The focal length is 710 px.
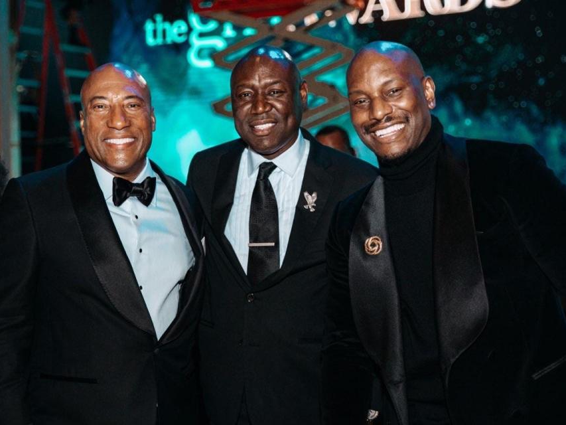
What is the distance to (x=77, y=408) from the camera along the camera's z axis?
6.70 feet

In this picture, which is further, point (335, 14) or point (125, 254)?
point (335, 14)

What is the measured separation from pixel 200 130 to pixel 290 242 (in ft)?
16.4

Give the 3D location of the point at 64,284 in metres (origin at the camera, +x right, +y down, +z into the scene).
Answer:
(-0.64, 0.21, 2.08)

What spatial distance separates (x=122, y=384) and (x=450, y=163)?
1141 mm

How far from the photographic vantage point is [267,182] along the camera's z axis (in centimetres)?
255

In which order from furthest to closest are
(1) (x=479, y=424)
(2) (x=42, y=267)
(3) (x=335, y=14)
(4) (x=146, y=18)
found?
1. (4) (x=146, y=18)
2. (3) (x=335, y=14)
3. (2) (x=42, y=267)
4. (1) (x=479, y=424)

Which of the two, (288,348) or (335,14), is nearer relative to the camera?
(288,348)

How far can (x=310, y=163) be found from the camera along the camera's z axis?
8.44 feet

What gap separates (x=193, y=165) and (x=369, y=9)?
4.13 m

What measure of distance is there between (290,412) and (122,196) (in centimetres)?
90

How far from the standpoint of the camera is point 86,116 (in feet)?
7.53

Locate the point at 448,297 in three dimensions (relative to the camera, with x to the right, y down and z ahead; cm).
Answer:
(42, 22, 180)

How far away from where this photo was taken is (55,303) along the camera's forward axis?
209cm

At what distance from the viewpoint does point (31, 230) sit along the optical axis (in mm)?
2047

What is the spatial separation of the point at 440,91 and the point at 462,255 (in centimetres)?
452

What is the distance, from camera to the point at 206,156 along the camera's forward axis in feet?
9.12

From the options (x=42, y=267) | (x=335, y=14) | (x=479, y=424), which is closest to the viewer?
(x=479, y=424)

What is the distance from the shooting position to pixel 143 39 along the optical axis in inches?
296

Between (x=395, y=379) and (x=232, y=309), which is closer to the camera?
(x=395, y=379)

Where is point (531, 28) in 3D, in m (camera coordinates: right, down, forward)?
(2.04, -1.51, 5.81)

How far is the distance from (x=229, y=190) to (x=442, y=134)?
865mm

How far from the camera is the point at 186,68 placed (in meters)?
7.32
